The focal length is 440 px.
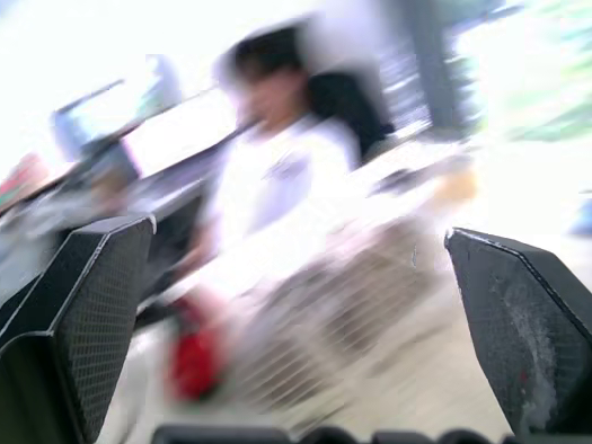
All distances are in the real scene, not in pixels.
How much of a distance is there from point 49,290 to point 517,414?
80mm

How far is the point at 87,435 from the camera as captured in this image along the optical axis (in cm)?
6.7

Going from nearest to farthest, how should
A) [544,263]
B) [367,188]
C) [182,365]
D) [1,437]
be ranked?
[1,437]
[544,263]
[182,365]
[367,188]

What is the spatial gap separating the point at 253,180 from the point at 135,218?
2.986ft

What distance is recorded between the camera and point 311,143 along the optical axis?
992mm

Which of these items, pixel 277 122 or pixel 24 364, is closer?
pixel 24 364

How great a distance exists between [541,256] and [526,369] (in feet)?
0.06

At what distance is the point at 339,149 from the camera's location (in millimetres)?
1008

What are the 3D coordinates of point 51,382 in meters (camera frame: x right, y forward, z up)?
(-0.035, 0.061, -0.023)

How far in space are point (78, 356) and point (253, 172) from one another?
95.0 cm

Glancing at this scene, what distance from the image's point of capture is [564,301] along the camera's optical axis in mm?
68

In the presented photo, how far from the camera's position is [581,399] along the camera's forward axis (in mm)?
63

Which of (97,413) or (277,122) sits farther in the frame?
(277,122)

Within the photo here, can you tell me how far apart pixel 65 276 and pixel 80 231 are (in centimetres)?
1.5

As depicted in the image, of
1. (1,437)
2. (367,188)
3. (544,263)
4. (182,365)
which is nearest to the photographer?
(1,437)

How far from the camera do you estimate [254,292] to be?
67.7 cm

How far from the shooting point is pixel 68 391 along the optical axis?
62 millimetres

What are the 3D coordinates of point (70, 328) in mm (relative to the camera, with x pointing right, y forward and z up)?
(-33, 62, -15)

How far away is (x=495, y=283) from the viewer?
3.36 inches

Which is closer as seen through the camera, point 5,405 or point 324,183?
point 5,405

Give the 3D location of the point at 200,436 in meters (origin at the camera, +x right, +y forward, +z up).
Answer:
(-0.009, 0.043, -0.021)

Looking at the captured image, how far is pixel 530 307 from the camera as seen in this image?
74mm
